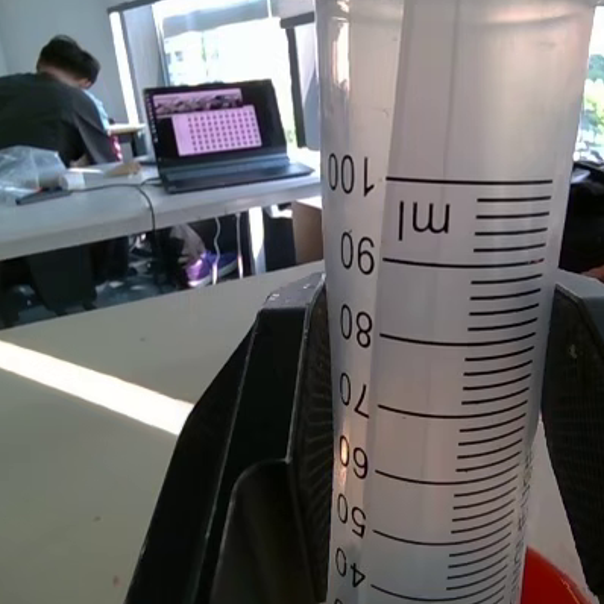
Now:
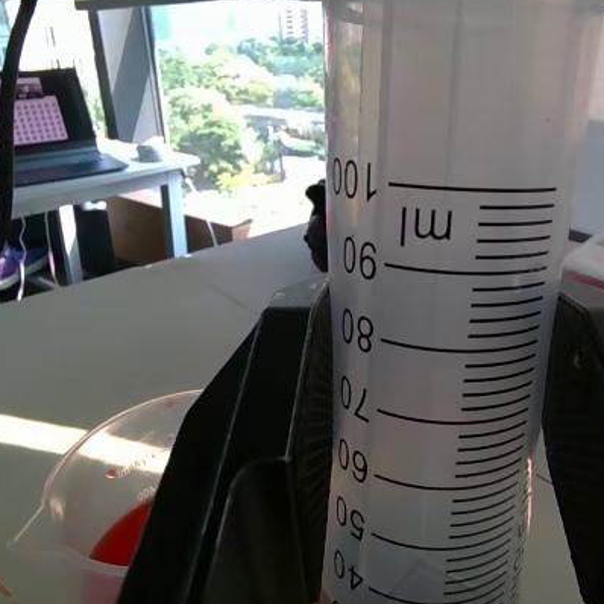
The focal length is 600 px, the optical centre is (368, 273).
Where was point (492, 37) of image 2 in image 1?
moved
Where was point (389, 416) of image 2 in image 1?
moved
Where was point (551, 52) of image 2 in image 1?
moved
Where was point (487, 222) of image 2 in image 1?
moved
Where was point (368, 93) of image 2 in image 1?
moved
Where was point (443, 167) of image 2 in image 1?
moved
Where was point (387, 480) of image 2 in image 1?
moved
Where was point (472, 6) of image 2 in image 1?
moved
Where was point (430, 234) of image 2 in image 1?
moved
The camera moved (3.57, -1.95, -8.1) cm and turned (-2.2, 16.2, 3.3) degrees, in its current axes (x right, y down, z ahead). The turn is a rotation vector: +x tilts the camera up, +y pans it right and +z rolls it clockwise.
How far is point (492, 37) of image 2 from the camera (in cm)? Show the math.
In image 1: it moved, so can't triangulate
Depth ≈ 6.7 cm
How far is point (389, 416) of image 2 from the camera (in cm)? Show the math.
In image 1: it moved, so can't triangulate
Depth ≈ 8.1 cm
